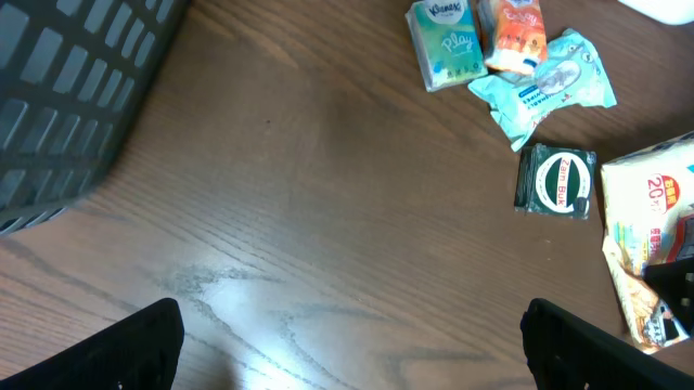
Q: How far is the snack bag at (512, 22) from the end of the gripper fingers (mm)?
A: 295 mm
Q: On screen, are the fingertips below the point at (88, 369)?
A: no
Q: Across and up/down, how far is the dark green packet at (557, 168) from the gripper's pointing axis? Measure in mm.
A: right: 192 mm, down: 47 mm
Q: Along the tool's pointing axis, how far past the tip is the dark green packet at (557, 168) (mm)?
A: 230 mm
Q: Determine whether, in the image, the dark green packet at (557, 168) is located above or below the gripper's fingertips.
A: above
